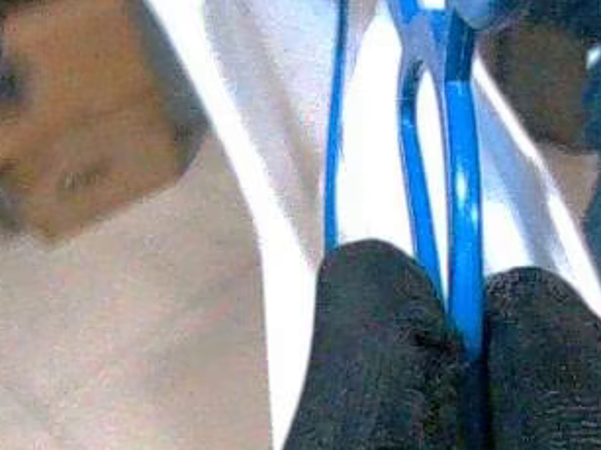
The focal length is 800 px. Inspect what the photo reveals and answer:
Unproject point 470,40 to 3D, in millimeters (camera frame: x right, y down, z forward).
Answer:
(20, -22, 92)

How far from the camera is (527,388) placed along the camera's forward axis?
6.8 centimetres

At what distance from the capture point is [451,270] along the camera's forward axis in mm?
84

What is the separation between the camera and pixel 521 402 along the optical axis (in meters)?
0.067

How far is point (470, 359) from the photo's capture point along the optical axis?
0.078 m

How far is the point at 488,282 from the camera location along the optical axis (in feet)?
0.285

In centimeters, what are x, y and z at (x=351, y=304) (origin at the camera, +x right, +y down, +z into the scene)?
(0.5, 0.8, 7.8)

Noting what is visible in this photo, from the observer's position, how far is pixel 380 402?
0.065 metres

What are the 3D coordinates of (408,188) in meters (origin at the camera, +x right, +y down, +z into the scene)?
(0.015, -0.005, 0.112)

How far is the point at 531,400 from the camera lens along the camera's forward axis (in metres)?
0.066

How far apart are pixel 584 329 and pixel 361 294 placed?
0.073ft

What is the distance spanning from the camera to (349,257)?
0.288 ft

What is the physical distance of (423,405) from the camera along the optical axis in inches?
2.55
